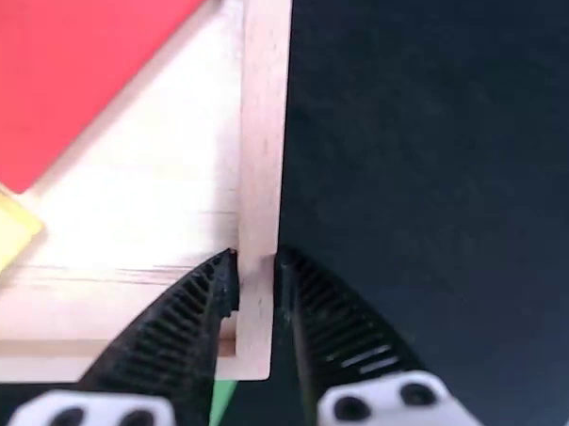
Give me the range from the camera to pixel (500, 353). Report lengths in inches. Somewhere near 10.1 inches.
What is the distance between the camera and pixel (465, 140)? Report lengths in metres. It's about 0.173 metres away.
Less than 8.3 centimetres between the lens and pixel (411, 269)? No.
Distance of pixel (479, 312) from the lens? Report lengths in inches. Pixel (479, 312) sits about 9.1 inches away.
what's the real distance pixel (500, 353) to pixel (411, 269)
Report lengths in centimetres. ~10.6 centimetres
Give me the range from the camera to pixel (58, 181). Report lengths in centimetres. Roughly 12.5 centimetres from the viewpoint.
